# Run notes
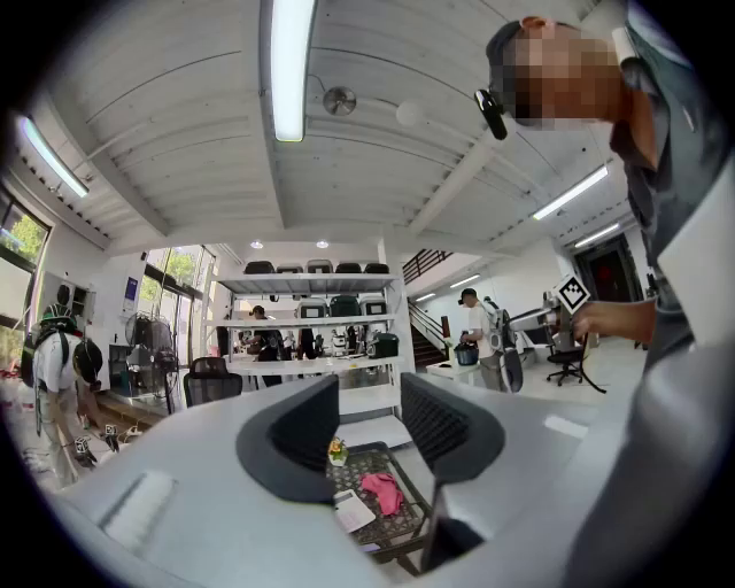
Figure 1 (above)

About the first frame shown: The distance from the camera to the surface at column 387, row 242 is 8.2 feet.
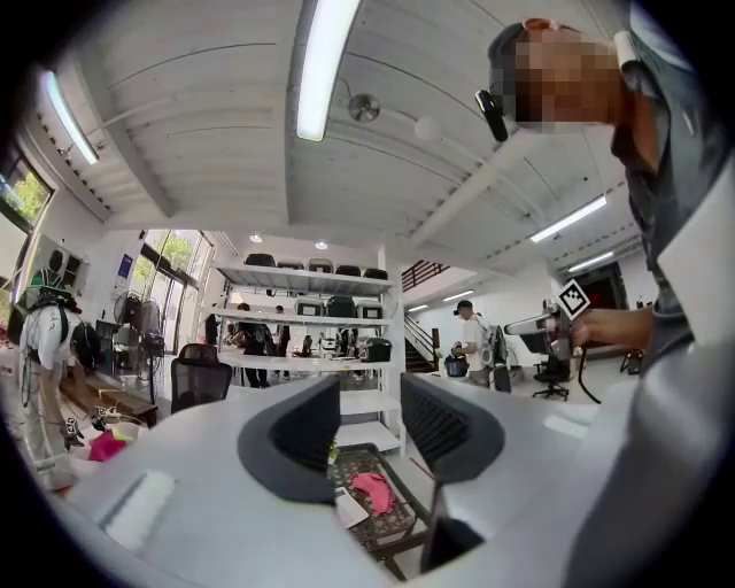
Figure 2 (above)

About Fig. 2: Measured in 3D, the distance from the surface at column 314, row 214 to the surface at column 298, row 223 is 0.8 feet.
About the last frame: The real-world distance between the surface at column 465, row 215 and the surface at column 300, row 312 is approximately 8.4 feet.
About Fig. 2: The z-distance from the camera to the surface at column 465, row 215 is 7.3 feet.
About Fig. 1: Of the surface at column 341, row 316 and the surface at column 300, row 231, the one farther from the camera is the surface at column 300, row 231.
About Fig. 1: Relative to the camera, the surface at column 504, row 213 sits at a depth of 7.7 feet.
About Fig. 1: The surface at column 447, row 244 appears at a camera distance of 9.9 feet.
